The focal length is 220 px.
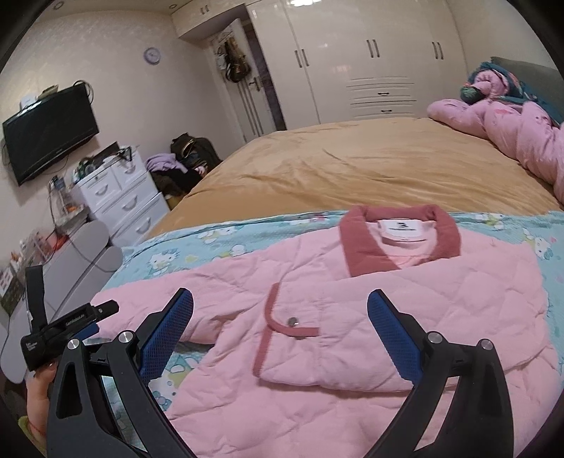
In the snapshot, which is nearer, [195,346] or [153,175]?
[195,346]

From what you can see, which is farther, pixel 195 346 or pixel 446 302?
pixel 195 346

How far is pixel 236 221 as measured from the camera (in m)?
0.571

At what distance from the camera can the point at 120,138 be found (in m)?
1.339

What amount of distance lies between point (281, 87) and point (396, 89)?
50.84 inches

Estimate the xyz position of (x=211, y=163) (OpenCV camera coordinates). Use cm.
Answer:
(-66.9, -66.6, 194.8)

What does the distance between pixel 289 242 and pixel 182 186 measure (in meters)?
1.387

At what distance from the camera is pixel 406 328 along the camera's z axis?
0.231 ft

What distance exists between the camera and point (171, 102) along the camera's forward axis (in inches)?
73.37

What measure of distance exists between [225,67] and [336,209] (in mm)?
2918

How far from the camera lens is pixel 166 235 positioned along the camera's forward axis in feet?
1.981

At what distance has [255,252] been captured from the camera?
0.405 metres

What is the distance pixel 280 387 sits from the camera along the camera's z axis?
207mm

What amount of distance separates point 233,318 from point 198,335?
0.062m

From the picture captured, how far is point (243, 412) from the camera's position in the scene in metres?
0.185

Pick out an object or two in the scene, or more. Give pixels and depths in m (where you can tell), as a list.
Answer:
- pink duvet (511,134)
- dark-pink collar (363,249): 0.329 m
- snap button (292,321): 0.260 m
- pink quilted jacket (405,303): 0.214 m
- tan blanket (353,169): 0.664 m

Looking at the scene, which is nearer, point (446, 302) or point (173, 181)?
point (446, 302)

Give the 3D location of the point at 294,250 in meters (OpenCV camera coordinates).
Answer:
(0.025, 0.033, 0.385)
